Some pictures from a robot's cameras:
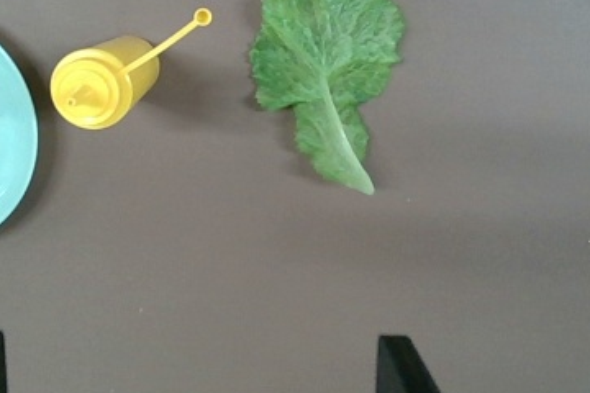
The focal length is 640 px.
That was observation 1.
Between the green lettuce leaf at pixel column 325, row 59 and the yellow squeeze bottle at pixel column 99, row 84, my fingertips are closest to the yellow squeeze bottle.
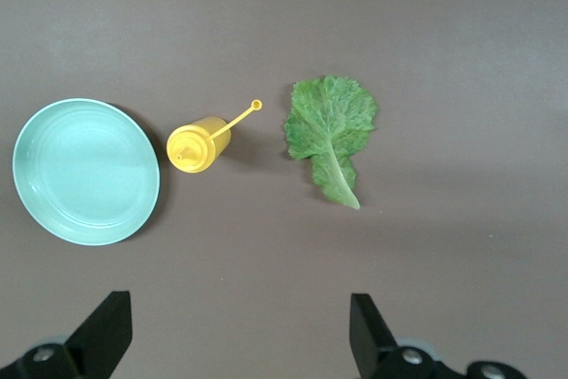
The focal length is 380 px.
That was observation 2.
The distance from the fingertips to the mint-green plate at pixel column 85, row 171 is 16.6 inches.
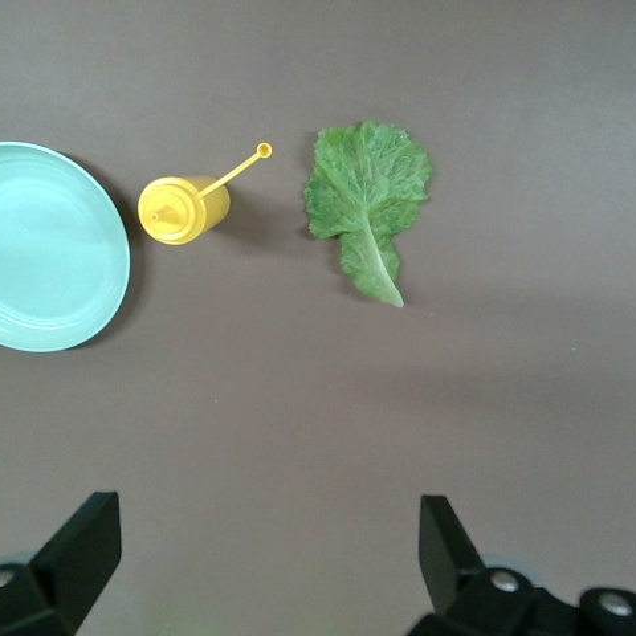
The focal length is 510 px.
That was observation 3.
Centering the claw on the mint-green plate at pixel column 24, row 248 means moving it 10.3 inches left and 3.6 inches up.
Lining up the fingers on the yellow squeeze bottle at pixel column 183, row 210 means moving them 2.8 inches left and 4.4 inches up.
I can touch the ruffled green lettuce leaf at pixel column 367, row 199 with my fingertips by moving 2.7 inches right, 5.3 inches up and 12.7 inches forward.
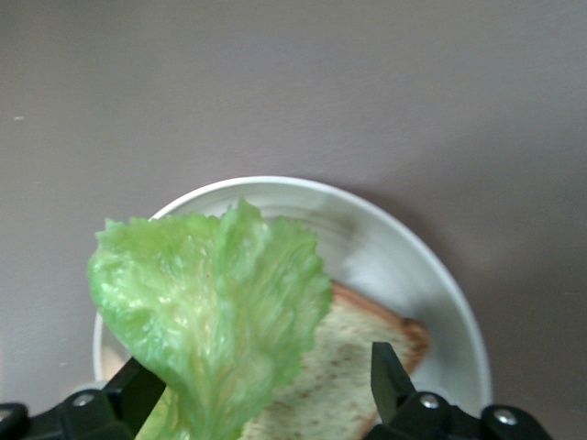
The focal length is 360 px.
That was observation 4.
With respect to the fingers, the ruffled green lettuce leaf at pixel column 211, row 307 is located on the left.
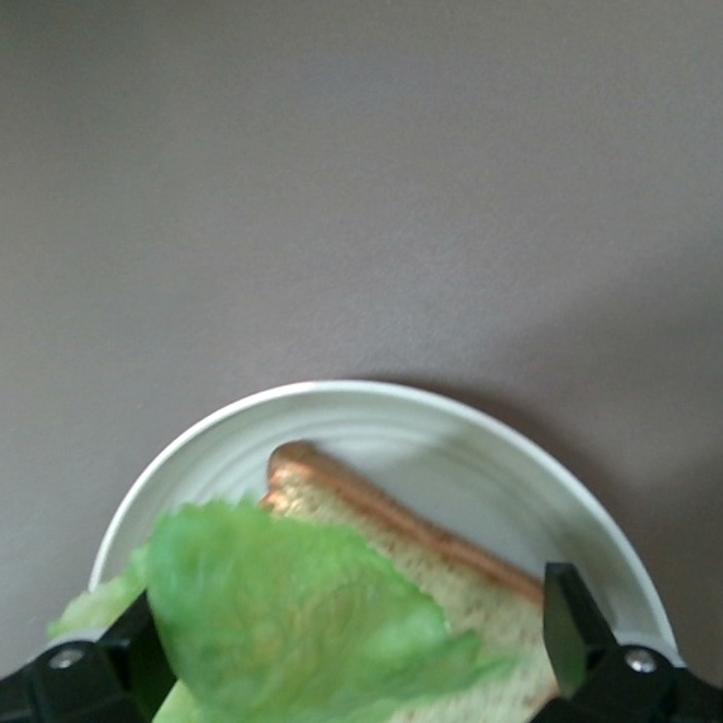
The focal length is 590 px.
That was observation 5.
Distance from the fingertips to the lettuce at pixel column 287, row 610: 1.5 inches.
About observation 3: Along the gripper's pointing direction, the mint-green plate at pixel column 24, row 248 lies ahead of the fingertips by 13.7 inches.
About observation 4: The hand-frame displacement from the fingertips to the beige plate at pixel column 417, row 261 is 2.7 inches right, 1.6 inches up and 0.3 inches forward.
